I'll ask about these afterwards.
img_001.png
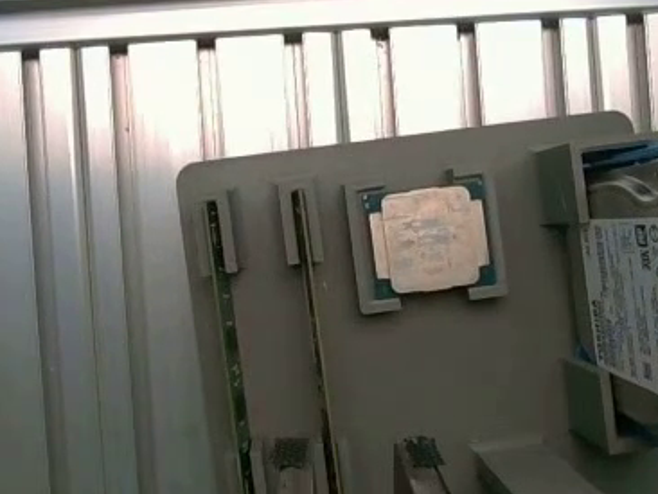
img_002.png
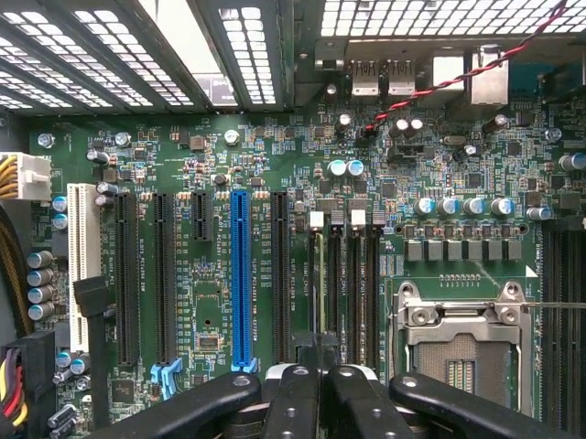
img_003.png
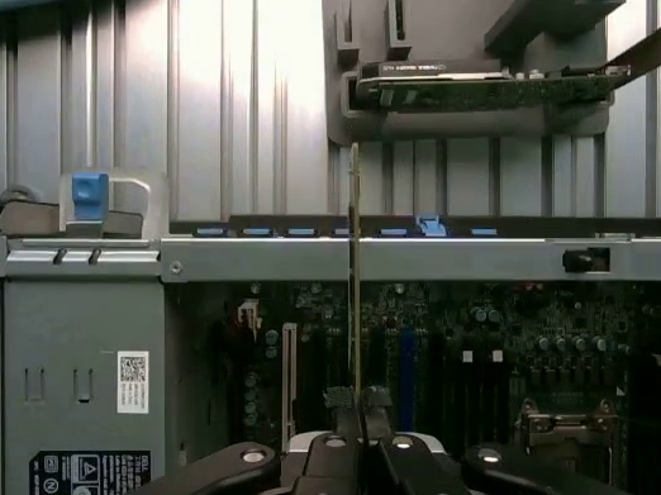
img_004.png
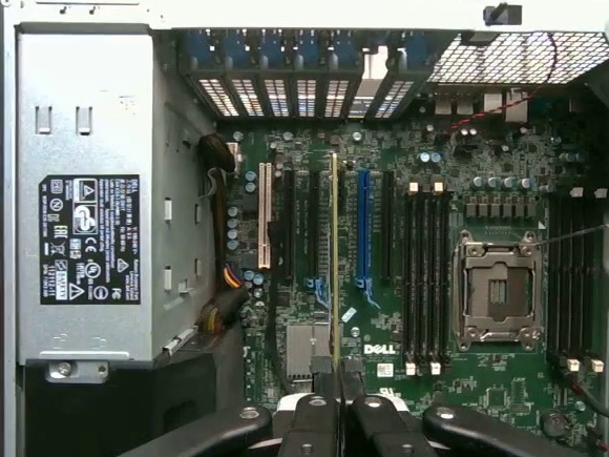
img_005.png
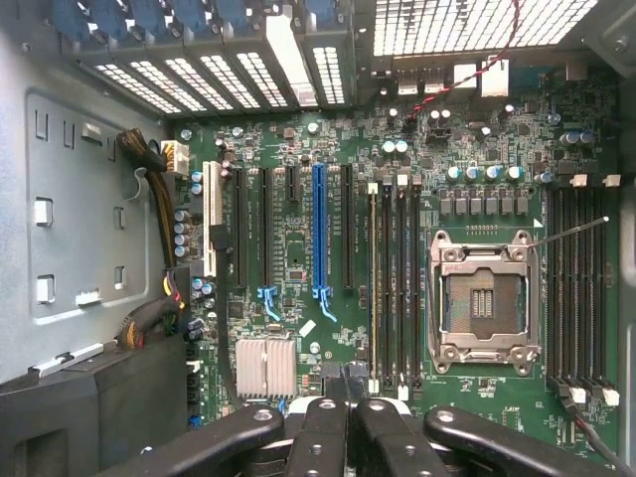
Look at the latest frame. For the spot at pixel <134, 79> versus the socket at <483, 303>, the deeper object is the socket at <483, 303>.
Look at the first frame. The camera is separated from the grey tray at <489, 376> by 321 millimetres.
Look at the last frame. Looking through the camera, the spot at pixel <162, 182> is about 285 millimetres away.
